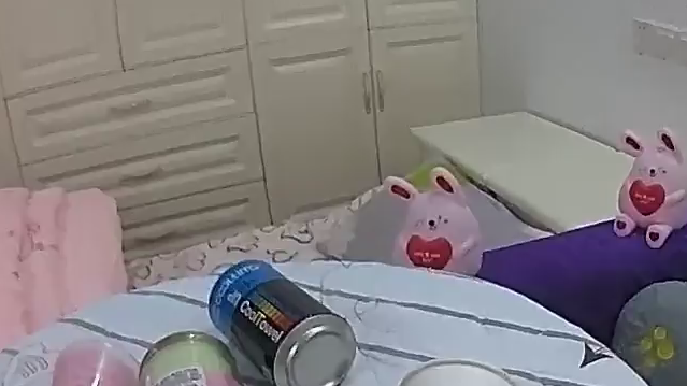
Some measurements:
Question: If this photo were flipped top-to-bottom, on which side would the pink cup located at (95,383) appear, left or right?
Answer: left

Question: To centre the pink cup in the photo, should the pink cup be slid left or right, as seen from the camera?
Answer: right

